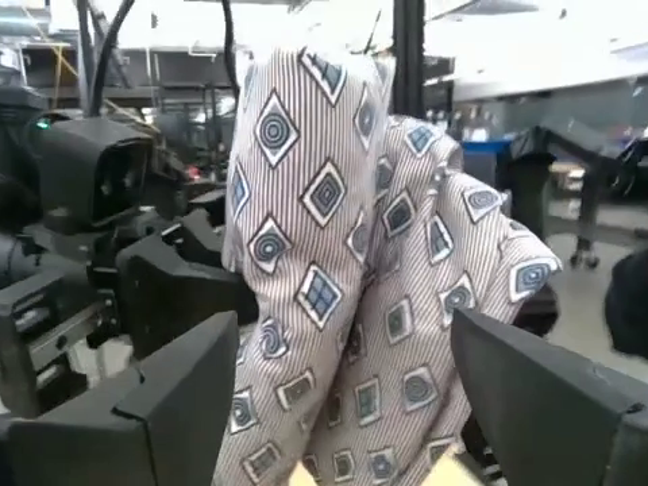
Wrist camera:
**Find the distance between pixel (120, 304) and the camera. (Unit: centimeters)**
About 19.4 cm from the camera.

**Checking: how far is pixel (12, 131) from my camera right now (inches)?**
Pixel (12, 131) sits about 9.1 in away.

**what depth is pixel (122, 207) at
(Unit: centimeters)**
Pixel (122, 207) sits about 22.2 cm away.

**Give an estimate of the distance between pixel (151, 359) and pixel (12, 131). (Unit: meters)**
Just about 0.225 m.

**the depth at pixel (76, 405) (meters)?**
0.060 m, roughly.

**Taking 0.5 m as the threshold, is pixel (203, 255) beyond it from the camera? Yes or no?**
no

